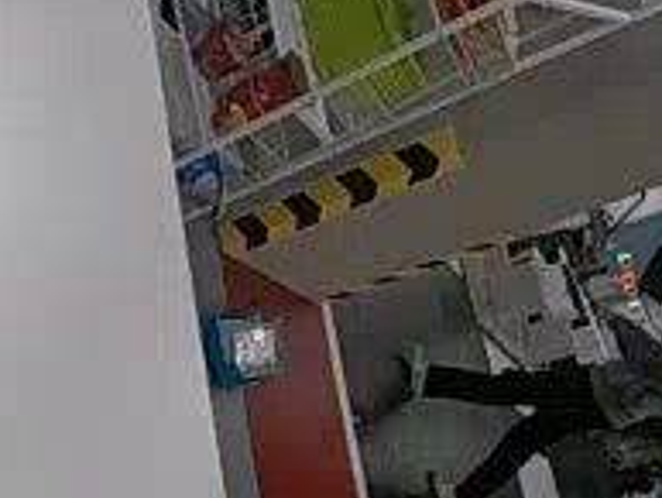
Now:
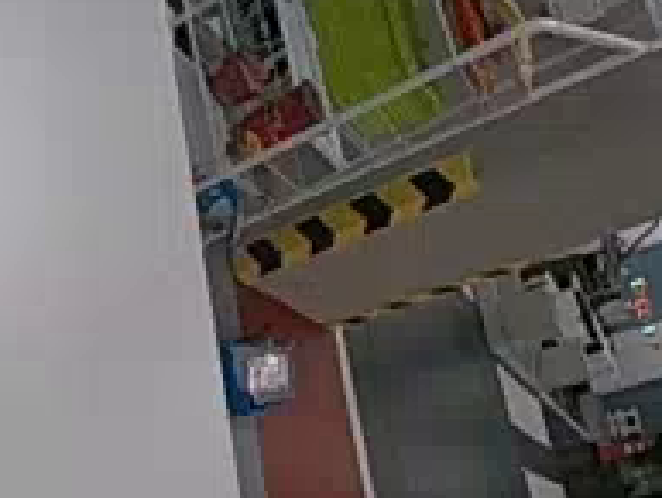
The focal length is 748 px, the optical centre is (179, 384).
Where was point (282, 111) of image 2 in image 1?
[269, 83]
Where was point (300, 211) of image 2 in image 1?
[285, 185]
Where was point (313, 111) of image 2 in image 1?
[299, 83]
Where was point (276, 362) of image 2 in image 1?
[263, 337]
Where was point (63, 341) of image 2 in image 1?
[39, 311]
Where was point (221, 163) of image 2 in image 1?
[206, 134]
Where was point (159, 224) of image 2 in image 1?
[137, 195]
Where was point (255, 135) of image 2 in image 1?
[241, 108]
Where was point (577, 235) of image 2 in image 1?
[564, 208]
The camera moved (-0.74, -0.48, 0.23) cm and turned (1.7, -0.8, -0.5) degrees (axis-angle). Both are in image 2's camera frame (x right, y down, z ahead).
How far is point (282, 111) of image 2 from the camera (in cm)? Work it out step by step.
Match in image 1: (269, 83)
Lens distortion: small
Without the rotation = (269, 83) rotated by (-1.7, 0.8, 0.5) degrees = (281, 109)
Disparity in y = 109 − 111 = -2 px, too small to triangulate
Depth ≈ 176.5 cm
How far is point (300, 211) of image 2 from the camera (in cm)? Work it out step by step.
Match in image 1: (285, 185)
Lens distortion: small
Without the rotation = (285, 185) rotated by (-1.7, 0.8, 0.5) degrees = (296, 209)
Disparity in x = 296 − 300 = -4 px, too small to triangulate
Depth ≈ 243.8 cm
